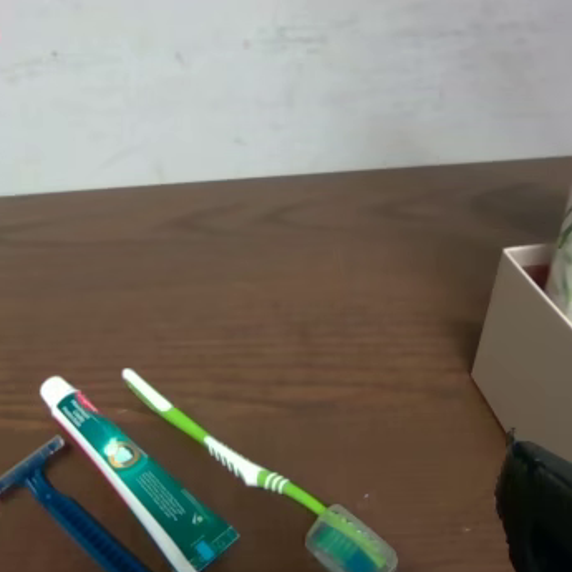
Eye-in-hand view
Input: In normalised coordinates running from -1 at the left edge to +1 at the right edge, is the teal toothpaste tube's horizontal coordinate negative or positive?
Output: Negative.
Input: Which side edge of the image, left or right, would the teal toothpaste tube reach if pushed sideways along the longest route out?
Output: Right.
